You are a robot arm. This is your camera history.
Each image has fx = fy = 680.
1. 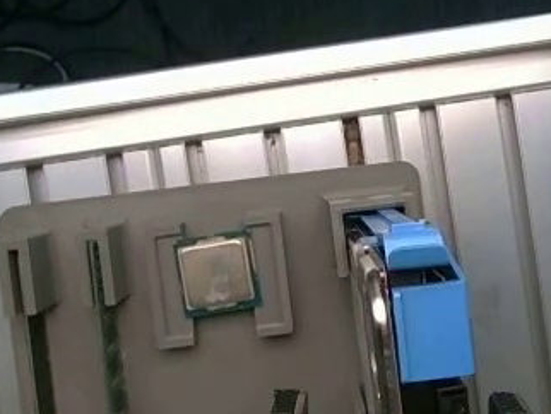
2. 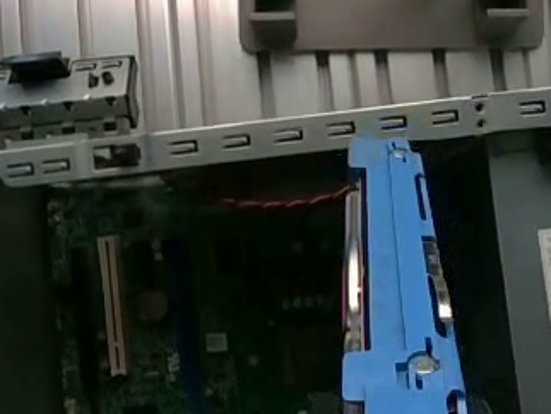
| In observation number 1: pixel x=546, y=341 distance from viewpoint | 34.2 centimeters. |
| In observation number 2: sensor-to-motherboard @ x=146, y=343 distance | 44.6 centimeters. |
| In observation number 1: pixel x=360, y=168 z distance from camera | 33.5 centimeters. |
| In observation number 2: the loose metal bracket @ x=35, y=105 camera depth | 33.3 centimeters. |
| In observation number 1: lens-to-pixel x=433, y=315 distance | 18.4 centimeters. |
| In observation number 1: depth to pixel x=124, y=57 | 117.3 centimeters. |
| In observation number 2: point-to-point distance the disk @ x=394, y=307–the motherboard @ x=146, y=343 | 31.1 centimeters. |
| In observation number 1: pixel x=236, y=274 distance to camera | 32.9 centimeters. |
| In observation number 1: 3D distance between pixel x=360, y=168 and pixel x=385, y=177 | 1.3 centimeters. |
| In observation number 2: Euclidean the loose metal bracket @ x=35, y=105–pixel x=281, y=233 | 17.2 centimeters. |
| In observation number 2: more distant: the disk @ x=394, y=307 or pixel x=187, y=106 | Pixel x=187, y=106. |
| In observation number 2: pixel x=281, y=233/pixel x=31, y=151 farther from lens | Pixel x=281, y=233. |
